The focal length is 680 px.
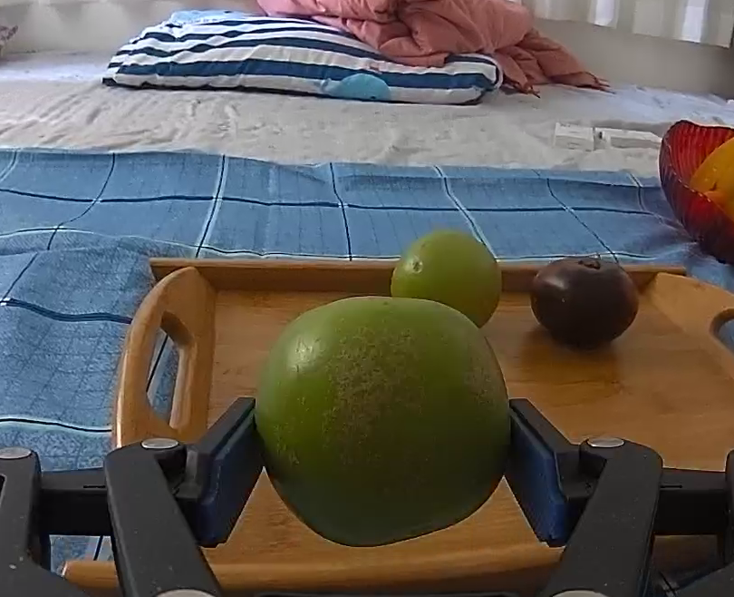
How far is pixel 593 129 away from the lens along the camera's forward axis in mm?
1008

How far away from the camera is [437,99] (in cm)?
110.5

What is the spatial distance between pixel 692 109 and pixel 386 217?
1112 millimetres

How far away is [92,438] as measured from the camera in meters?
0.280

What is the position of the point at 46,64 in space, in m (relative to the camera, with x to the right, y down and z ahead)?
(-0.723, -0.509, 1.332)

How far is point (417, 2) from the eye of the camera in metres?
1.088

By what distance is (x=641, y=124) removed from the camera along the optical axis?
3.479 ft

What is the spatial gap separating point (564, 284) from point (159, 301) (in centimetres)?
21.9

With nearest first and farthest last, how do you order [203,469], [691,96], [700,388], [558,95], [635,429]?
[203,469] → [635,429] → [700,388] → [558,95] → [691,96]

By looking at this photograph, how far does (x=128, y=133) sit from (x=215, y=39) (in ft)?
1.354

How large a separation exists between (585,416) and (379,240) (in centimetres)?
24.3

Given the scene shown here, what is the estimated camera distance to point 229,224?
1.700 feet

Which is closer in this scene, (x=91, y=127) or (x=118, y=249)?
(x=118, y=249)

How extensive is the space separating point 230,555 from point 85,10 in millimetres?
1644

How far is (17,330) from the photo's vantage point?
13.53 inches

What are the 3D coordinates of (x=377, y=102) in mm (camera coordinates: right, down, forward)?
(17, -330, 1115)

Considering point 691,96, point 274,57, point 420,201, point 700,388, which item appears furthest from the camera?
point 691,96

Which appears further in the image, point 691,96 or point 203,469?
point 691,96

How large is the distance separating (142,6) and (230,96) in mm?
685

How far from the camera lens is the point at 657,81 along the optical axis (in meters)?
1.733

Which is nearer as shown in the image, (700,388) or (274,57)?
(700,388)

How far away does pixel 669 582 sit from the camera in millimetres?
221

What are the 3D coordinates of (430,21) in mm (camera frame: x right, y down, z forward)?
(111, -485, 1118)
